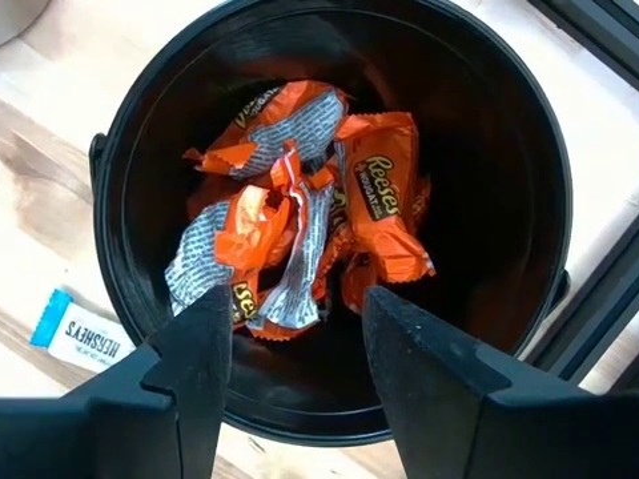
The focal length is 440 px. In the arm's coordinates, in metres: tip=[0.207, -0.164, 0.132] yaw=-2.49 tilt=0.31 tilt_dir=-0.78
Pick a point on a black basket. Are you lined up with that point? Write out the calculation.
Black basket: pixel (537, 200)
Going straight down, the gripper lands at: (300, 271)
Error right in the image ≈ 0.077 m
Error up in the image ≈ 0.030 m
Image right, in the arm's axes = (cos(yaw), sin(yaw)) = (cos(-2.49), sin(-2.49)) = (-0.795, -0.606)
Image up, in the arm's axes = (-sin(yaw), cos(yaw)) = (0.606, -0.795)
Move = error right × image right + error up × image up = 0.077 × (-0.795, -0.606) + 0.030 × (0.606, -0.795) = (-0.043, -0.071) m
Goal = tip + move = (0.207, -0.164) + (-0.043, -0.071) = (0.164, -0.235) m
Length of the move = √((-0.043)² + (-0.071)²) = 0.083 m
Lined up (within 0.02 m)? 0.083 ≥ 0.02, so no
